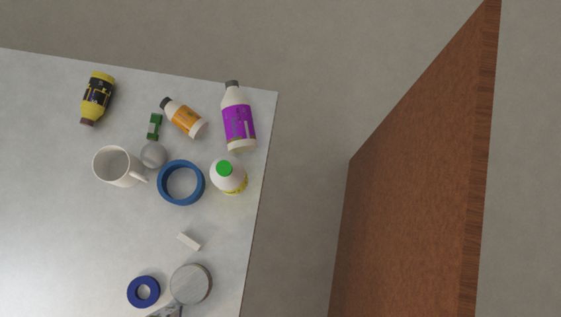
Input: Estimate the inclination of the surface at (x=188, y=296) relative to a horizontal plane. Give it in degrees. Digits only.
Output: 0
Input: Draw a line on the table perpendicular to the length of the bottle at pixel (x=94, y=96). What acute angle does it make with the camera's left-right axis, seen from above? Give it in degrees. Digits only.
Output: 14
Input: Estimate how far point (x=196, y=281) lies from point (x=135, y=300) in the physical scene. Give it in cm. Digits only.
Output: 13.3
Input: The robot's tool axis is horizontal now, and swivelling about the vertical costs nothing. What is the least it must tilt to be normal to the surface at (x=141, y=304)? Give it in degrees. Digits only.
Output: 90
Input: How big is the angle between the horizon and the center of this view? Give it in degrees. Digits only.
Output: 79
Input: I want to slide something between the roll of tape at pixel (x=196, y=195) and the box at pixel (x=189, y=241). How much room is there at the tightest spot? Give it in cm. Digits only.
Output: 5.6
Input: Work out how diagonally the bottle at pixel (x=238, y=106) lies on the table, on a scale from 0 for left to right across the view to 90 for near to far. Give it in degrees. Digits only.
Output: 79
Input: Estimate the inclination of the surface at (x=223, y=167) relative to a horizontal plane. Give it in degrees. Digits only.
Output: 0
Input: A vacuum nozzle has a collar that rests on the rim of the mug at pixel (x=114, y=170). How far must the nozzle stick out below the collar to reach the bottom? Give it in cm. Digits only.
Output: 9.0
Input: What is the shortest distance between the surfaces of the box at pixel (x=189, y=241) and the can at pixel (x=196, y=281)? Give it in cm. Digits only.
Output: 2.6
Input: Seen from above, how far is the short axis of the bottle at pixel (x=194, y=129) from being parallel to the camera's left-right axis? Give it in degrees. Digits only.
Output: 53
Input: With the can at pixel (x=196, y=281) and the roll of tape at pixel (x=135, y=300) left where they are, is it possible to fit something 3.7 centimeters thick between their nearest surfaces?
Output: No.
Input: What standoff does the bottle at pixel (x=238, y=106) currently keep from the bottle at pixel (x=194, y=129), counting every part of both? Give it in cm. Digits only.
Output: 3.3
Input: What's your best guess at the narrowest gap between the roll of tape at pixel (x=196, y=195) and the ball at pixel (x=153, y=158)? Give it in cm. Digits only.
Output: 1.0
